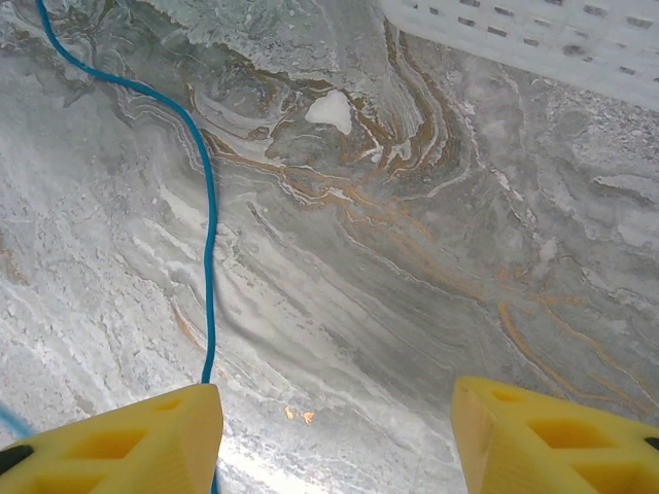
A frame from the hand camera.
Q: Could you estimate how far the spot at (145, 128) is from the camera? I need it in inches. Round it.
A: 7 in
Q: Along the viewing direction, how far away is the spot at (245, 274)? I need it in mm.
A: 170 mm
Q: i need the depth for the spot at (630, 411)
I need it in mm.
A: 140 mm
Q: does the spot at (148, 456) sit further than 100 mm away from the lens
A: no
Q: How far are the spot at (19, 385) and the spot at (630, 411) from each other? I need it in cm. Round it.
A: 25 cm
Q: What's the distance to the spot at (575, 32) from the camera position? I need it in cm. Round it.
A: 11 cm
